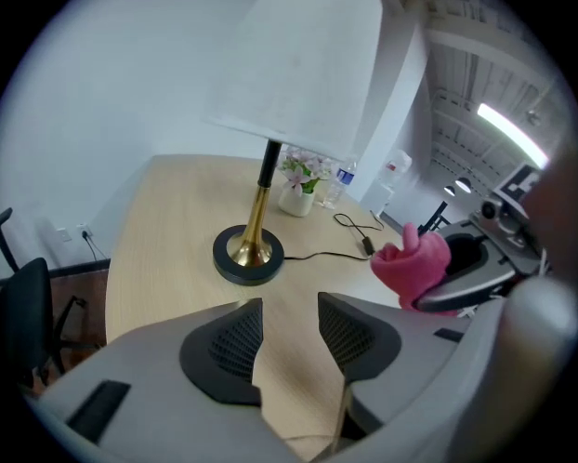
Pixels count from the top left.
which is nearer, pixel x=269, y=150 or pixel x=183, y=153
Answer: pixel x=269, y=150
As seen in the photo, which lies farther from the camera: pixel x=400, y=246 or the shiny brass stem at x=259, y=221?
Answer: pixel x=400, y=246
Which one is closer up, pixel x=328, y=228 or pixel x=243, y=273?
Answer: pixel x=243, y=273
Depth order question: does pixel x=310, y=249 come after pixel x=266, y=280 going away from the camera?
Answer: yes
